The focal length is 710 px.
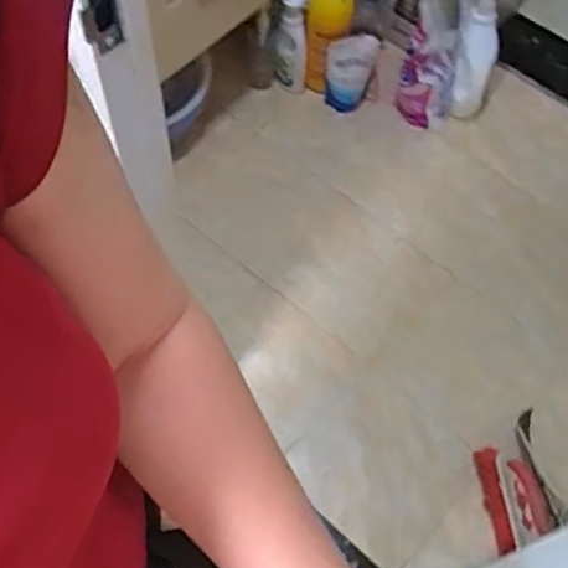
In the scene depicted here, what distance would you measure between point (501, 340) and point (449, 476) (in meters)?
0.33

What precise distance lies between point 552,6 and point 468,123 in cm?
49.9

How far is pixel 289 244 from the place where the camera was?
1.57 metres

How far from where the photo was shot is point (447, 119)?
1721 mm

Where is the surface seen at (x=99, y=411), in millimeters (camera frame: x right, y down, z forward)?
(-67, 46, 255)

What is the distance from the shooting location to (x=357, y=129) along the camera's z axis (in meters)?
1.70

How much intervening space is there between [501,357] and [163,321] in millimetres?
1245

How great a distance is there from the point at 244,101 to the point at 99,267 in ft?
4.99

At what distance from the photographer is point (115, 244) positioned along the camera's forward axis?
288 mm

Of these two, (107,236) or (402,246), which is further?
(402,246)

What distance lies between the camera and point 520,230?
1.61 meters

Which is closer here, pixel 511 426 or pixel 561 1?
pixel 511 426

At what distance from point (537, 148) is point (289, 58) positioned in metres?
0.61

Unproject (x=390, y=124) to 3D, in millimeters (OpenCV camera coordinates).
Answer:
(243, -365, 1685)

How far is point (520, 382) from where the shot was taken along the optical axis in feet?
4.72

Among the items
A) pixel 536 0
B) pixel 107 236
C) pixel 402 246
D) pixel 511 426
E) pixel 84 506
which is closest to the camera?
pixel 84 506

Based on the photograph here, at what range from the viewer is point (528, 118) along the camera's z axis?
174.4 cm

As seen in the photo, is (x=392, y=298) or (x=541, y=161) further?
(x=541, y=161)

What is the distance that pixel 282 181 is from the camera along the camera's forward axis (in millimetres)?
1639

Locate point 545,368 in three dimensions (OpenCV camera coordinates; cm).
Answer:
(53.2, 17.4, 146.6)

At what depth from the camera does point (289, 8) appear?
156.4cm

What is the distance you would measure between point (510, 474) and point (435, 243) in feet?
1.75

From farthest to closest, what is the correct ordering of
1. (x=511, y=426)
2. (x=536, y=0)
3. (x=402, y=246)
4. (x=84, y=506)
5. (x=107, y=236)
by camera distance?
(x=536, y=0) > (x=402, y=246) > (x=511, y=426) > (x=107, y=236) > (x=84, y=506)
